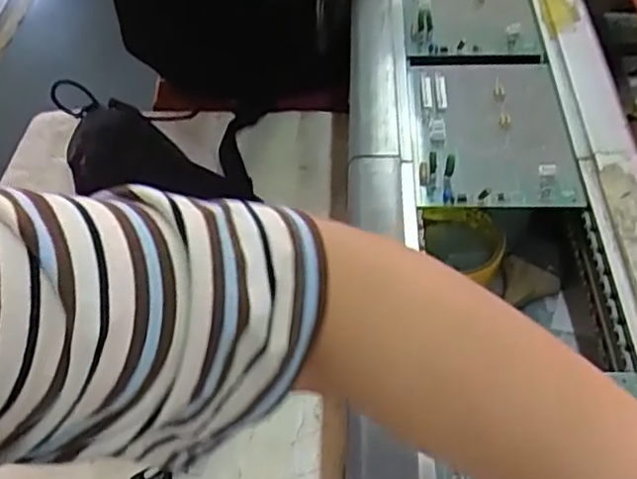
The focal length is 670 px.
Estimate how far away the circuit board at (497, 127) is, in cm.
54.4
